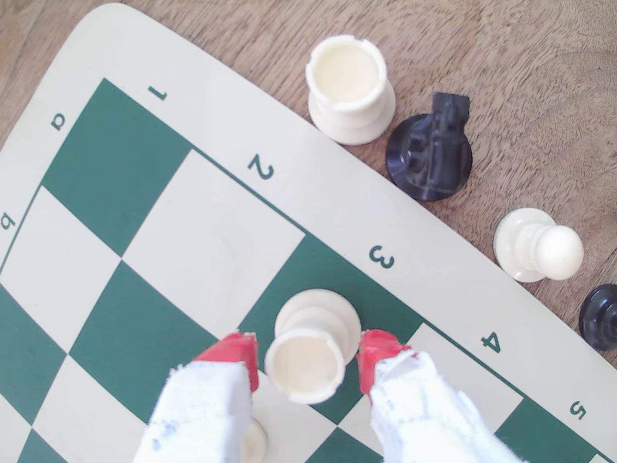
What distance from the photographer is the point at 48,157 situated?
14.2 centimetres

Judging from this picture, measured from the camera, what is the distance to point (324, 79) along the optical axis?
0.102 m

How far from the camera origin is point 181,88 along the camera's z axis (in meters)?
0.136

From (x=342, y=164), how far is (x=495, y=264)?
4.7 cm

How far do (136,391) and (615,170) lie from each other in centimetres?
15.2

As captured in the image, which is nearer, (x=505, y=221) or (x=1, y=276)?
(x=505, y=221)

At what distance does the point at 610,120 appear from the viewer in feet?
0.406

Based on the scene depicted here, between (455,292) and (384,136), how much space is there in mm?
44

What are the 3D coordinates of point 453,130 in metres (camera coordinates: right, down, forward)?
(0.027, -0.019, 0.093)

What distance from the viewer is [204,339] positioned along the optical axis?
0.455 feet

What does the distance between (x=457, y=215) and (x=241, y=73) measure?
0.223ft

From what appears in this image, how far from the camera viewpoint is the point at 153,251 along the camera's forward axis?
13.9 centimetres

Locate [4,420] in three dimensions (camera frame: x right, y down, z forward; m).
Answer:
(-0.112, 0.069, 0.150)

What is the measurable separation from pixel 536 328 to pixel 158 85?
12.3 centimetres

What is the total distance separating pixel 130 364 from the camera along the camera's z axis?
0.142m

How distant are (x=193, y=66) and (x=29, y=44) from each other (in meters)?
0.066

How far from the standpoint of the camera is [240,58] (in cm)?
13.5

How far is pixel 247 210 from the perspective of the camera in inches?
5.33

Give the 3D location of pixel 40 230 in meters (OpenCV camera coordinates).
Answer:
(-0.083, -0.001, 0.144)
